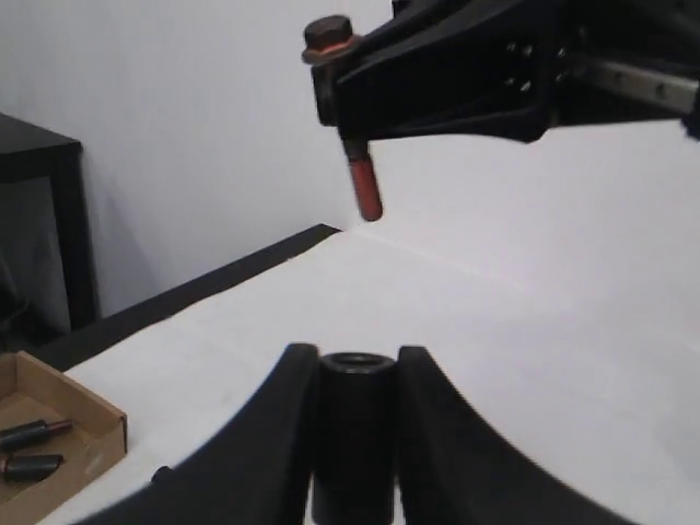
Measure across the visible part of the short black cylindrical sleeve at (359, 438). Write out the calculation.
Physical size ≈ 1.5 cm
Edge pixels: (316, 437), (395, 440)
Apparent size = √((395 − 316)² + (440 − 437)²) = 79 px
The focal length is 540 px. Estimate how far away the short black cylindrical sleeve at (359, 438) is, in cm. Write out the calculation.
Depth = focal length × physical size ÷ apparent size = 540 × 1.5 ÷ 79 = 10.3 cm
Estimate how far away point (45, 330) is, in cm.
172.3
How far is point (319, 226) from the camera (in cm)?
96.6
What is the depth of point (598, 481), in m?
0.477
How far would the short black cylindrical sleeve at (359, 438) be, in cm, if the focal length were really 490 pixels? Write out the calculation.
Depth = focal length × physical size ÷ apparent size = 490 × 1.5 ÷ 79 = 9.3 cm
